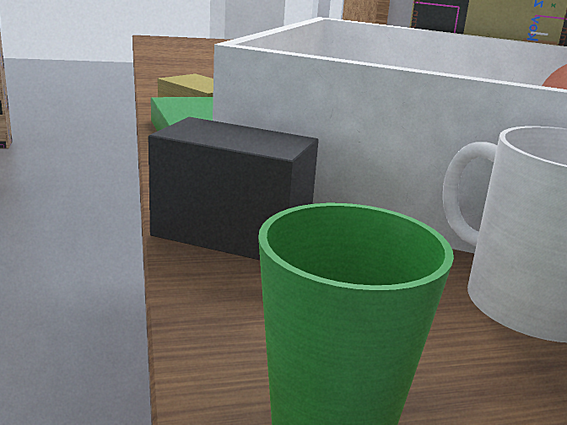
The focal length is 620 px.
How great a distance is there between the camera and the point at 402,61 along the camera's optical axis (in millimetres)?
652

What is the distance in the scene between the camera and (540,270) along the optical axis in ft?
1.084

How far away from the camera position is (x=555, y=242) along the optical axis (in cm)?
32.2

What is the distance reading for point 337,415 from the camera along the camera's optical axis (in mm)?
225

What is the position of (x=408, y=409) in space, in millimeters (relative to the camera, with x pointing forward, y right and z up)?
(283, 57, -90)

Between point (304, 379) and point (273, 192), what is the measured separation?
0.585 feet

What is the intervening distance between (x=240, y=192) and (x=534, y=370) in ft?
0.648

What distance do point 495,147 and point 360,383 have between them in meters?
0.215

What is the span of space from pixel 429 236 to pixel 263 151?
0.548 feet

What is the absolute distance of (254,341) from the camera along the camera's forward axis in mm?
324

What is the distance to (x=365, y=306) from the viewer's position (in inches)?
7.87

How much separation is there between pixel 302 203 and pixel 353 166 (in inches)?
2.21

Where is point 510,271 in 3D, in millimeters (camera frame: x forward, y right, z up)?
(342, 126, -33)

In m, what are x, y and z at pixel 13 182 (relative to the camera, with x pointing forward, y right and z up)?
(2.468, -1.049, 0.117)

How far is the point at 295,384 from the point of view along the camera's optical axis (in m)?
0.226

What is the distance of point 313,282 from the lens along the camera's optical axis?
0.658 feet

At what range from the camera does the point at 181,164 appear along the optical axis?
400 millimetres

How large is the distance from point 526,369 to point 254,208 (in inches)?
7.20
